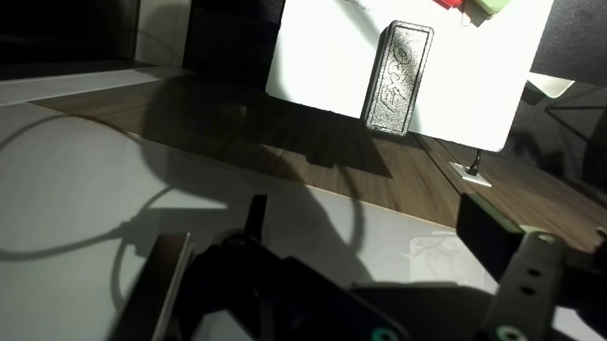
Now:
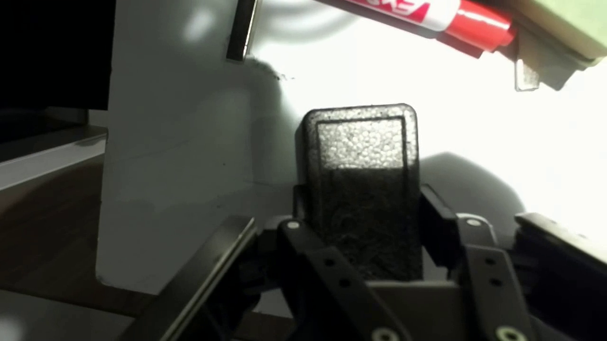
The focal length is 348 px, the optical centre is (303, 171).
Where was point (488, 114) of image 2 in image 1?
[449, 34]
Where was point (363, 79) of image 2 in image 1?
[401, 14]
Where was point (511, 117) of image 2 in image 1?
[458, 36]
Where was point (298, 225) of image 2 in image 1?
on the gripper
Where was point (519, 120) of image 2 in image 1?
[461, 38]
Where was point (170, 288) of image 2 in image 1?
on the gripper
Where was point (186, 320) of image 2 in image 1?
on the gripper
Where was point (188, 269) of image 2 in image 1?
on the gripper
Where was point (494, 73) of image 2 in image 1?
[454, 17]
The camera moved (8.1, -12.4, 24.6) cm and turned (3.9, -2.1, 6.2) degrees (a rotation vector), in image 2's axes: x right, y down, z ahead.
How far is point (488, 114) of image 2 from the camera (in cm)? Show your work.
Match in image 1: (449, 34)
Lens distortion: small
Corrected for the turn = (449, 34) rotated by (-3.9, 2.1, -6.2) degrees = (446, 43)
Disparity in y = 43 - 114 = -71 px
Pixels from centre = 43 - 171 = -128 px
Depth = (focal length · move down - pixels from centre · move ahead) / disparity = (348 · (-12.4) - (-128) · 24.6) / (-71) = (-4315.2 - (-3148.8)) / (-71) = -1166.4 / (-71) = 16.4 cm
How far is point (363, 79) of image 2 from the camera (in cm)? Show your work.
Match in image 1: (401, 14)
Lens distortion: small
Corrected for the turn = (401, 14) rotated by (-3.9, 2.1, -6.2) degrees = (396, 30)
Disparity in y = 30 - 79 = -49 px
Pixels from centre = 30 - 171 = -141 px
Depth = (focal length · move down - pixels from centre · move ahead) / disparity = (348 · (-12.4) - (-141) · 24.6) / (-49) = (-4315.2 - (-3468.6)) / (-49) = -846.6 / (-49) = 17.3 cm
